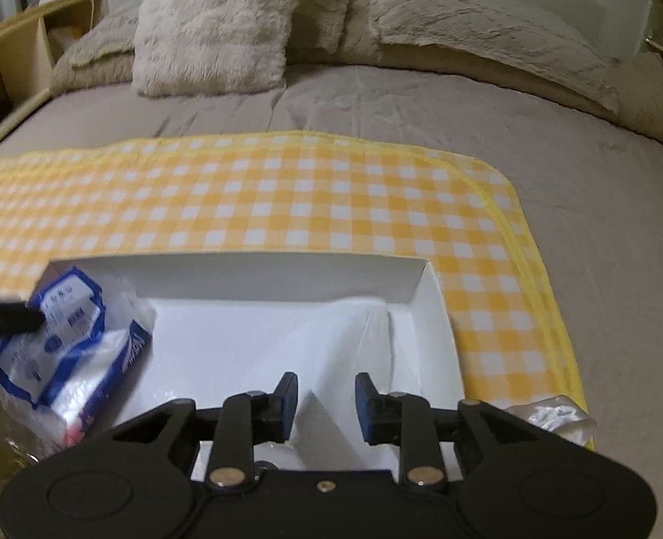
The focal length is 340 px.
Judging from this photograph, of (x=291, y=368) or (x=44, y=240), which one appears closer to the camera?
(x=291, y=368)

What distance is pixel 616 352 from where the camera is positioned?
0.235 m

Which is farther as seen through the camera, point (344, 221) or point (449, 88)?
point (449, 88)

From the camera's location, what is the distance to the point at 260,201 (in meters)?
0.338

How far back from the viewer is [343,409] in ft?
0.645

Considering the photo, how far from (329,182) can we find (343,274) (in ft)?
0.505

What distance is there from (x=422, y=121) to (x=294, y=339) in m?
0.410

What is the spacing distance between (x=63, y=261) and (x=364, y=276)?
254mm

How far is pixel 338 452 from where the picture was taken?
176mm

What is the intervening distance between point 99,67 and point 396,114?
0.740 metres

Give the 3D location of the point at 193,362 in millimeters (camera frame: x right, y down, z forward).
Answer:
(-99, 66, 221)

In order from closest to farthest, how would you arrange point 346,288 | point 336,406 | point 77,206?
1. point 336,406
2. point 346,288
3. point 77,206

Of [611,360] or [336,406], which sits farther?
[611,360]

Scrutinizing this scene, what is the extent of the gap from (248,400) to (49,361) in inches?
7.37

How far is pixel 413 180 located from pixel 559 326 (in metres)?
0.223

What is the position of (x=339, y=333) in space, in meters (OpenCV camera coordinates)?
(0.006, 0.046, 0.237)

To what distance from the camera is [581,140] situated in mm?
517

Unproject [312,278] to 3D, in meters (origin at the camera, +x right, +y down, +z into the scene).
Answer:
(-0.013, 0.006, 0.243)

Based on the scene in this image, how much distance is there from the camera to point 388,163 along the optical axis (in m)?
0.388

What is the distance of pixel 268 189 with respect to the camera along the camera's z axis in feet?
1.150

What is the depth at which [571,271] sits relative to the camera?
0.298m

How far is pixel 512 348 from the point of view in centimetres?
24.0

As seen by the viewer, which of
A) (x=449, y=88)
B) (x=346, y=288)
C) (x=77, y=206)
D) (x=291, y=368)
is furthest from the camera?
(x=449, y=88)
